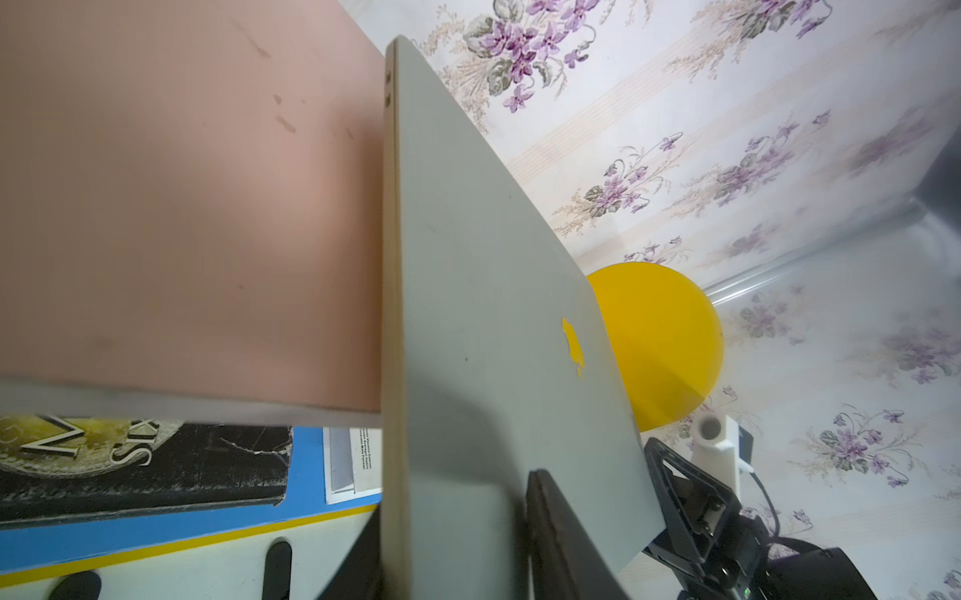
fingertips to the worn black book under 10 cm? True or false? False.
